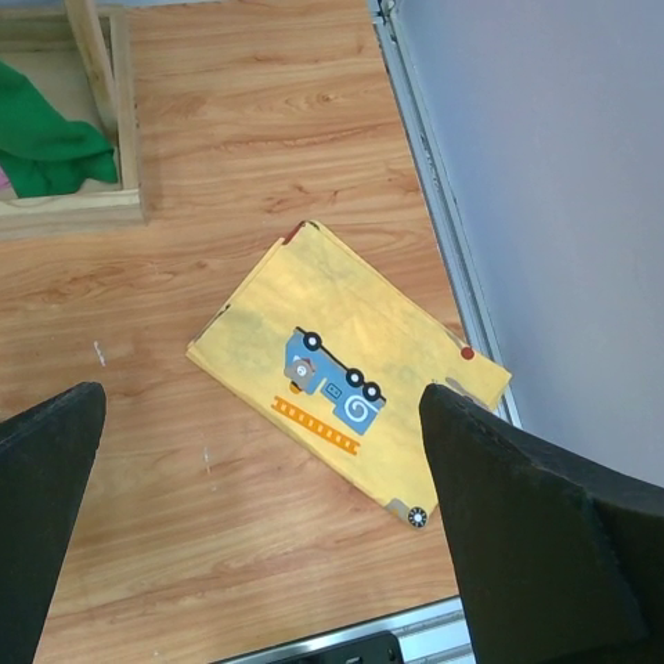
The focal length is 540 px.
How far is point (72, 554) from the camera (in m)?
0.48
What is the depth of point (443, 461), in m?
0.13
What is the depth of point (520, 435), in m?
0.10
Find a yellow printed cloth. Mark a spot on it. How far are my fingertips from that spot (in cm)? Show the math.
Where the fingertips would meet: at (260, 399), depth ≈ 14.9 cm
Yellow printed cloth: at (317, 339), depth ≈ 54.0 cm
Ahead = object depth - fingertip depth = 54.0 - 14.9 = 39.1 cm
Right of the fingertips ≈ 4.0 cm
Down from the fingertips ≈ -0.8 cm
Total distance = √(ahead² + right² + down²) = √(39.1² + 4.0² + (-0.8)²) = 39.3 cm
